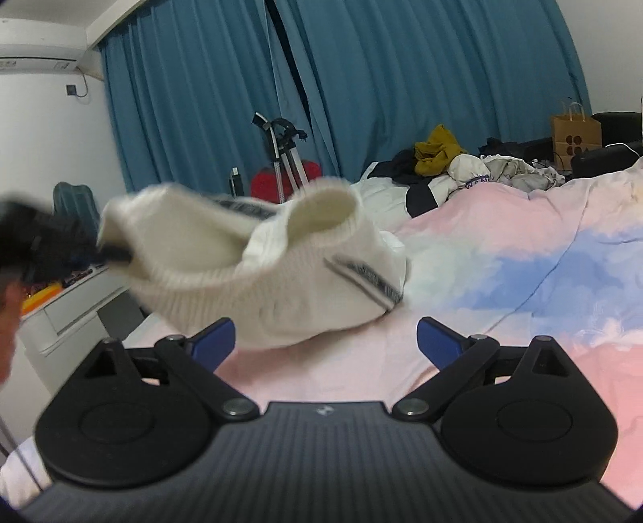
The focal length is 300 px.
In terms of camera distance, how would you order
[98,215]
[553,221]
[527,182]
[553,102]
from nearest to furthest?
[553,221] → [527,182] → [553,102] → [98,215]

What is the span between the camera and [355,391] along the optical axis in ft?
0.989

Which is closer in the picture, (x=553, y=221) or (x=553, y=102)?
(x=553, y=221)

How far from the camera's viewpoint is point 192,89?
1625mm

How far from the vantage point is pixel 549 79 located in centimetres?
111.2

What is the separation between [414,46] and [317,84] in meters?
0.586

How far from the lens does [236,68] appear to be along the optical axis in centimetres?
153.0

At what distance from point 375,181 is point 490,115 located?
0.765 meters

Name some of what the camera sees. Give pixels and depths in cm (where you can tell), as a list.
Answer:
- bedspread (523,282): 35.1 cm
- brown paper bag (575,135)
- sweater (281,278)

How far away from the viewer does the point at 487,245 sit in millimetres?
448

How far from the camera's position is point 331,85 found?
4.836 feet

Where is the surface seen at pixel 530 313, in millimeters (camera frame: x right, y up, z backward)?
(249, -76, -301)

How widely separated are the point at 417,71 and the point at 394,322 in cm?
147.5

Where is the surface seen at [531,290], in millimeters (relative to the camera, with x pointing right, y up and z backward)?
(274, -51, -331)

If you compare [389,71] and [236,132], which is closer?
[389,71]

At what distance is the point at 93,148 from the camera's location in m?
1.628

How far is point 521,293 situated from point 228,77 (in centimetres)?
188.4

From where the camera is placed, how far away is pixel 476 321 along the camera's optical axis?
13.06 inches
